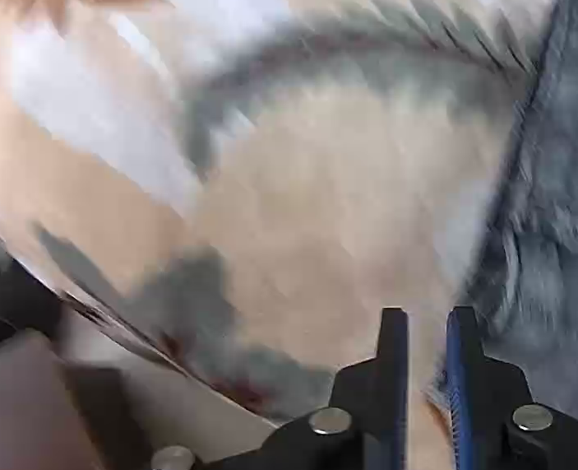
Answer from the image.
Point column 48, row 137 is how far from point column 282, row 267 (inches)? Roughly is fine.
Best guess: 4 inches.

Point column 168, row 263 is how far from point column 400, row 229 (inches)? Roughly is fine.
Best guess: 3 inches.

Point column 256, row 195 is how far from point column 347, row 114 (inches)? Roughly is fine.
Best guess: 2 inches.

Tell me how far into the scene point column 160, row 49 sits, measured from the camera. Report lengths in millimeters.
It's roughly 193 millimeters from the lens.

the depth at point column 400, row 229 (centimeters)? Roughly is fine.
Approximately 18 centimeters.

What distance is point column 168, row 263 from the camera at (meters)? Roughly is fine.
0.18 meters or so.

